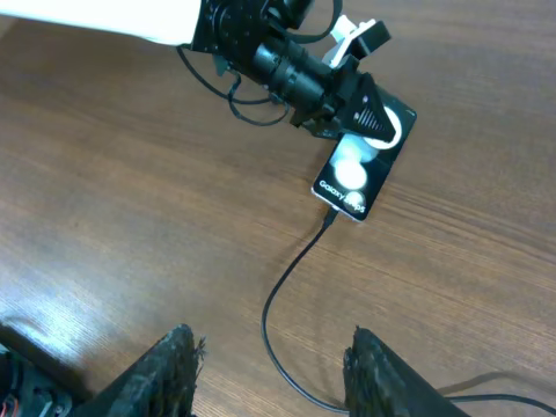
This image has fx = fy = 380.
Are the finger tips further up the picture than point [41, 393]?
Yes.

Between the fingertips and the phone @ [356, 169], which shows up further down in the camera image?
The fingertips.

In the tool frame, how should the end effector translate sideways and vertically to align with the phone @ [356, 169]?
Right: 9.2 cm, down: 7.0 cm.

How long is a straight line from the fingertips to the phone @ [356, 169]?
~36.5 cm.

